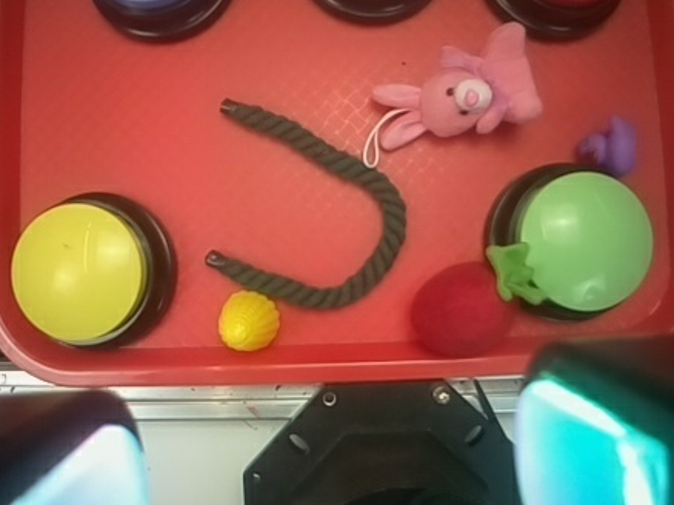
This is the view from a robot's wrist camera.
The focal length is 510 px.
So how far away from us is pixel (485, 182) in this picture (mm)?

288 mm

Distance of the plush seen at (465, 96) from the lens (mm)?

252 mm

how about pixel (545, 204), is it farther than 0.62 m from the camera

No

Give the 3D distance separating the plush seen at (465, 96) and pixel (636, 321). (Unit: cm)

16.6 cm

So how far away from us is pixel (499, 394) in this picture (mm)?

285 mm

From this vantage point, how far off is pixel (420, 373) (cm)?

27.1 cm

